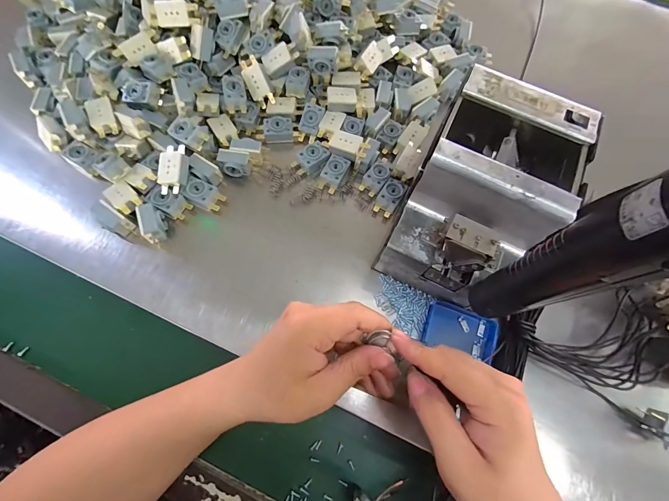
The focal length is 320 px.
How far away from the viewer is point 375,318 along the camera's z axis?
0.226 metres

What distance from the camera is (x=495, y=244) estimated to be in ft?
0.913

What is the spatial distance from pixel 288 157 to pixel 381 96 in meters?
0.152

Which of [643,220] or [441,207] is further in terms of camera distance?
[441,207]

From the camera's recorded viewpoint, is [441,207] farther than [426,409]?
Yes

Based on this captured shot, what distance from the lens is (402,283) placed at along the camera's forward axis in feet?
1.201

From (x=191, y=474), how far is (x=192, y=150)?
34.3 centimetres

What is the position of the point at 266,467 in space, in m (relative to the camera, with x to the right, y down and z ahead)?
(-0.068, 0.217, 0.321)

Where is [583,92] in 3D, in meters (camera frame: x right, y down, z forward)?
(0.425, -0.269, 0.547)

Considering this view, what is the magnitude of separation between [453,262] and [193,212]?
304 millimetres

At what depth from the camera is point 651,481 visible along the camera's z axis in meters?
0.334

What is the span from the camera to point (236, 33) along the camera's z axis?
41.8 cm

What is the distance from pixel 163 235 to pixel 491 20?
67.5 centimetres

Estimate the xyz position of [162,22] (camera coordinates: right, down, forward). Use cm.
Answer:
(-21.5, -28.4, 40.2)

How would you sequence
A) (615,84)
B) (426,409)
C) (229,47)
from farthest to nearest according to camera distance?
(615,84), (229,47), (426,409)

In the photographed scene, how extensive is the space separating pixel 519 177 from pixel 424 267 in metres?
0.109

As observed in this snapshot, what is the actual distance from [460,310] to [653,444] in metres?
0.230

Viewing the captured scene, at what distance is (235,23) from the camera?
1.359ft

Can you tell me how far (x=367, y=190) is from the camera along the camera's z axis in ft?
1.330

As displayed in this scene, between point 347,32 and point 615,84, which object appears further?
point 615,84

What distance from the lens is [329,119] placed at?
1.383ft

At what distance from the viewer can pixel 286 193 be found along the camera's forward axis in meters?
0.405

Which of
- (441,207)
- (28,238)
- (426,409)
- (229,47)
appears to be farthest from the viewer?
(229,47)
